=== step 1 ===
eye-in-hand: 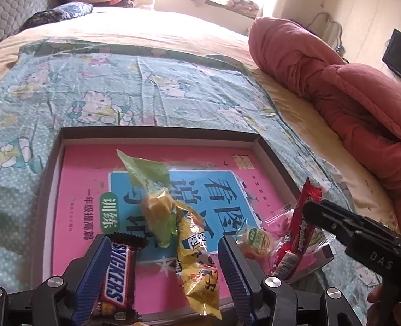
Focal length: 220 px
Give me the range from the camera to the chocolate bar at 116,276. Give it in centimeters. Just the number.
14.2

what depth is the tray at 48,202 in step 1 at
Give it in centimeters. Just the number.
16.9

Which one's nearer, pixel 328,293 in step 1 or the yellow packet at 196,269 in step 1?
pixel 328,293 in step 1

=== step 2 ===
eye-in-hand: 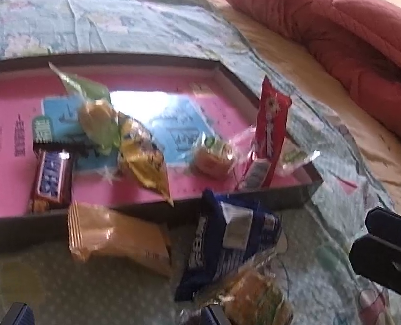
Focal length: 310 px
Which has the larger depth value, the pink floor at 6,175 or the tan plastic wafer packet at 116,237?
pink floor

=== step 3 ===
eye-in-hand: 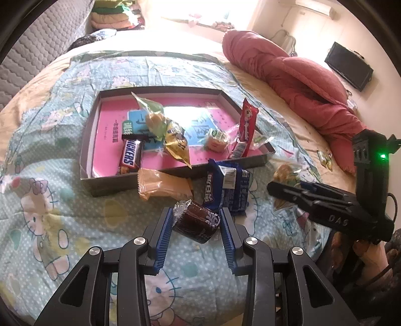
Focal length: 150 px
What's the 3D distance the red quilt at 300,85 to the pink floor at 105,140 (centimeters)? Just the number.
83.4

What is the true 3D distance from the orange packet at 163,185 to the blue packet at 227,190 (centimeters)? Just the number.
7.5

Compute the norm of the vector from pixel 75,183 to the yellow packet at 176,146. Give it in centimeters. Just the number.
14.6

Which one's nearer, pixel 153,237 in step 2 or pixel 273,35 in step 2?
pixel 153,237 in step 2

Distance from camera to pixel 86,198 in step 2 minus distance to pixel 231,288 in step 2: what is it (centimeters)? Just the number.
4.6

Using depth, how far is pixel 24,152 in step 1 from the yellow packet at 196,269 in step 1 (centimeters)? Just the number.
25.1

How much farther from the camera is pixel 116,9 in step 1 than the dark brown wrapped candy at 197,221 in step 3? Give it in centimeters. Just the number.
103.4

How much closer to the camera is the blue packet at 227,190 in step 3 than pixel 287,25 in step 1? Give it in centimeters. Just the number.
48.0

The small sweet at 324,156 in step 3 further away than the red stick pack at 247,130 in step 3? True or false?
True.

